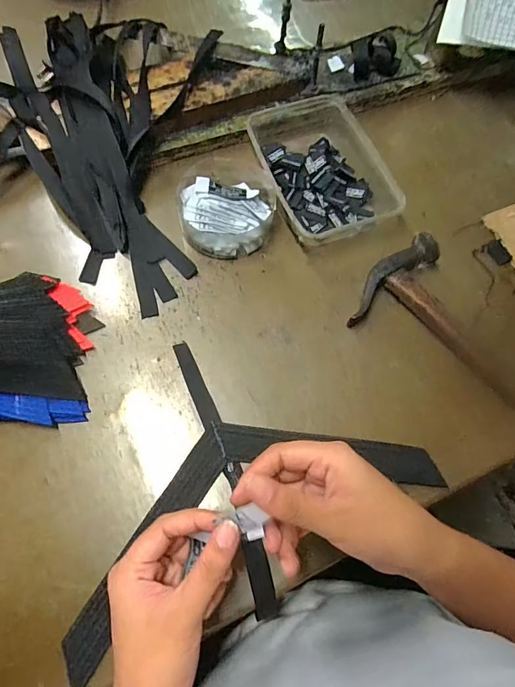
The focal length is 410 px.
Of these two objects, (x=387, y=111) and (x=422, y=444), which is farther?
(x=387, y=111)

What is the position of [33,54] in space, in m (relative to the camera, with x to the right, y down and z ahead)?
(-0.281, -0.364, 0.518)

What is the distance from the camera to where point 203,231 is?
0.41 m

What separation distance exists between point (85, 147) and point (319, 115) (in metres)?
0.26

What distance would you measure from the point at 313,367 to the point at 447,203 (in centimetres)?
25.6

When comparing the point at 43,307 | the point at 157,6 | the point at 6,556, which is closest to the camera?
the point at 6,556

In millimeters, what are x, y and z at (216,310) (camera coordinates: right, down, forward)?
(-40, -31, 399)

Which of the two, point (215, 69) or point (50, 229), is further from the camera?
point (215, 69)

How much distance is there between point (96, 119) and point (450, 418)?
0.44m

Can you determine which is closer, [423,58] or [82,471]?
[82,471]

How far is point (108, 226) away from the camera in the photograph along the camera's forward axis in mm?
413

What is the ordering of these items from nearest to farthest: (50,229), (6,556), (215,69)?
(6,556)
(50,229)
(215,69)

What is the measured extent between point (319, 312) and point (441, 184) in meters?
0.23

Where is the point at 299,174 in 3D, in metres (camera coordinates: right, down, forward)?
(0.046, -0.184, 0.449)

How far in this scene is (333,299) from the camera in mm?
416

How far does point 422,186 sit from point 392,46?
0.18 metres

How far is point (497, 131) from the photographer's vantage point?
511mm

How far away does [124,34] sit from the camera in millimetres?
469

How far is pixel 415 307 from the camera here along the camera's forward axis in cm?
40.2

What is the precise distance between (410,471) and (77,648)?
0.943 feet

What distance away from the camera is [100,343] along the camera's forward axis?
37.8 cm

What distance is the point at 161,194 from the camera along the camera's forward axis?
450mm

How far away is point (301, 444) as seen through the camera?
0.26m
